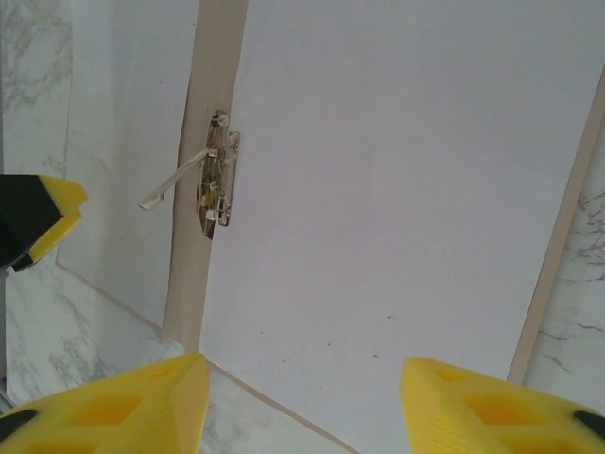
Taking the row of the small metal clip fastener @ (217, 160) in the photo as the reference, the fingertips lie below it.
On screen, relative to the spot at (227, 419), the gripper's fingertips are higher.
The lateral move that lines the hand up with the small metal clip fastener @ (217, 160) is 7 centimeters to the left.
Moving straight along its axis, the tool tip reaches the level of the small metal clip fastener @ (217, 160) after 21 centimeters.
